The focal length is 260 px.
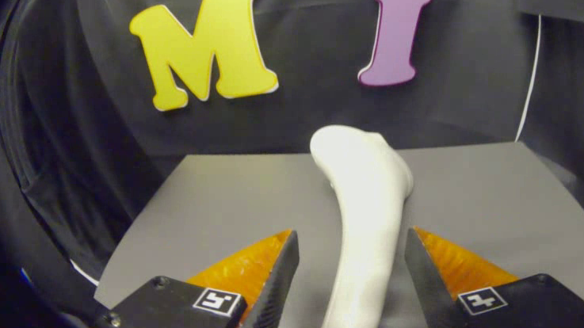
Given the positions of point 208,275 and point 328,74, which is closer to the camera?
point 208,275

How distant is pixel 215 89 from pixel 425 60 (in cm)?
49.1

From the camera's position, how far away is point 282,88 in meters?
0.549

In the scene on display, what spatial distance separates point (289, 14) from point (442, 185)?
45.0 centimetres

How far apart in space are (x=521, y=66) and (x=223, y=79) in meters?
0.743

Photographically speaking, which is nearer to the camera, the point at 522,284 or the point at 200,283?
the point at 522,284

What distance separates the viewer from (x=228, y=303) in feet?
0.244

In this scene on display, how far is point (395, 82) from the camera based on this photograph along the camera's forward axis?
19.75 inches

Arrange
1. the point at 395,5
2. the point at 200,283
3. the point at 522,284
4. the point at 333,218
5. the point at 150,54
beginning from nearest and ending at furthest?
the point at 522,284 → the point at 200,283 → the point at 333,218 → the point at 395,5 → the point at 150,54

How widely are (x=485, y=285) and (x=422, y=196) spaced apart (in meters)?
0.171

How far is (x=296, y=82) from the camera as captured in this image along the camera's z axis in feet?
1.747

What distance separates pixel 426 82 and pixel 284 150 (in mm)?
397

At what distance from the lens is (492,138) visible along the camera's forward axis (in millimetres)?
538

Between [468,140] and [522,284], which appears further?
[468,140]

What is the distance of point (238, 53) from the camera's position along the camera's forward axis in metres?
0.506

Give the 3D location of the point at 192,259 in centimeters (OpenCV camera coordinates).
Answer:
(-10.5, 11.0, 22.5)

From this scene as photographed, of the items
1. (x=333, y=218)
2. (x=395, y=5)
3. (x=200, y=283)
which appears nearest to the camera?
(x=200, y=283)

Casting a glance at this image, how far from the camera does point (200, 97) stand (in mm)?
591

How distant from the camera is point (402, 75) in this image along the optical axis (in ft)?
1.597

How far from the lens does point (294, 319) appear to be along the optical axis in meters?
0.155

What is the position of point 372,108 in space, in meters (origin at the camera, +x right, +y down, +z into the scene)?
(0.180, -0.144, 0.550)

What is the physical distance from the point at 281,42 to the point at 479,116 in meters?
0.525

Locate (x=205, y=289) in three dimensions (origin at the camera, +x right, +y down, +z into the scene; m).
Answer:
(-0.037, 0.055, 0.082)
